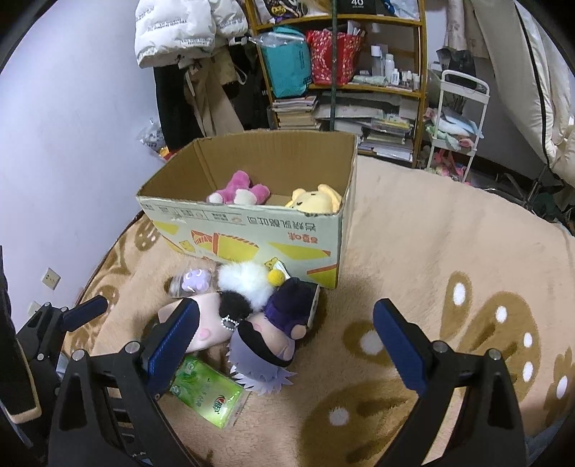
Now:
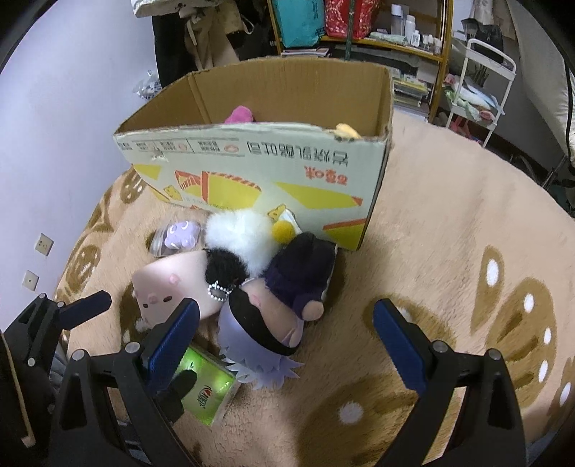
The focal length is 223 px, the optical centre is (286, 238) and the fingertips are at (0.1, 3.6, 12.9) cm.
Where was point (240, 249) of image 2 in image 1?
[246, 291]
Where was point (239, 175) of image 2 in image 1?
[242, 237]
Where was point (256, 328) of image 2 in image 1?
[259, 347]
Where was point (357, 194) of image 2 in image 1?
[326, 248]
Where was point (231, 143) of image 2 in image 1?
[236, 216]
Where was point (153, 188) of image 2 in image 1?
[169, 241]
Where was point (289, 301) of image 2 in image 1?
[282, 326]
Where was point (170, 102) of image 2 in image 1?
[180, 166]
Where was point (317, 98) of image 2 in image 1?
[301, 163]
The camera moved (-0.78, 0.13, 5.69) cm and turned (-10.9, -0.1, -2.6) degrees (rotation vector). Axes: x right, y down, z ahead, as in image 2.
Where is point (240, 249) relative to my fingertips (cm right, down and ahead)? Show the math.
In image 1: (246, 291)
Lens distortion: small
Without the rotation = (246, 291) rotated by (10.9, 0.1, 2.6) degrees = (246, 246)
Shift in x = 246 - 240 = 6 px, too small to triangulate
Depth by eye ≈ 14.6 cm
Right of the camera = (x - centre x) × depth / focal length = (240 - 286) × 14.6 / 223 = -3.0 cm
Down from the camera = (y - centre y) × depth / focal length = (249 - 238) × 14.6 / 223 = 0.7 cm
Offset = (right, down, depth) - fingertips = (-3.0, 0.7, 14.6) - (0.1, 3.6, 12.9) = (-3.1, -2.9, 1.7) cm
Would closing now pinch that exact spot? no
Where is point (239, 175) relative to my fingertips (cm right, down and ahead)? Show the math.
In image 1: (242, 237)
Lens distortion: too large to triangulate
Depth by eye ≈ 14.4 cm
Right of the camera ≈ -3.1 cm
Down from the camera ≈ -4.3 cm
Offset = (right, down, depth) - fingertips = (-3.1, -4.3, 14.4) - (0.1, 3.6, 12.9) = (-3.2, -7.9, 1.5) cm
Would closing now pinch that exact spot? no
